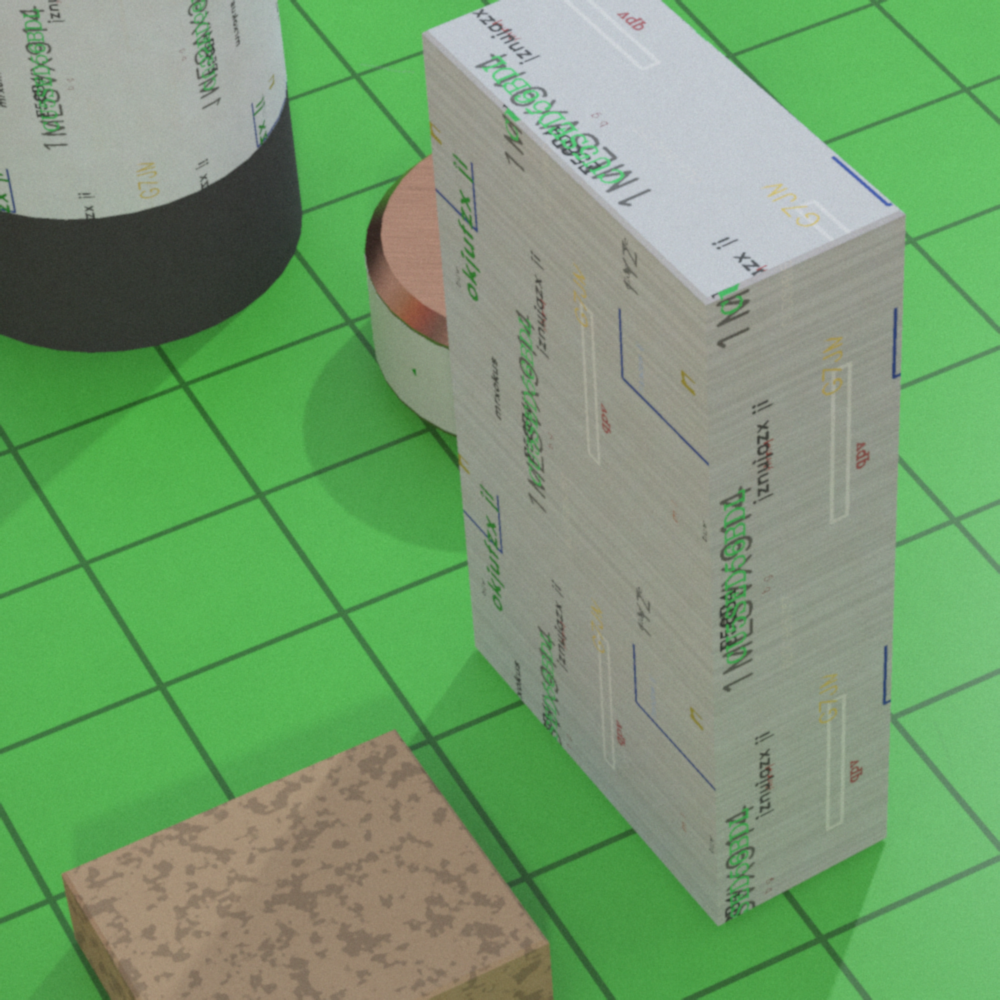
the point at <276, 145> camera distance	81.7 cm
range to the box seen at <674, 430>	60.9 cm
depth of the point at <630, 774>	69.5 cm
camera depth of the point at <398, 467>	78.7 cm
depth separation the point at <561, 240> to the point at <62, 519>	16.3 cm
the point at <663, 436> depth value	61.4 cm
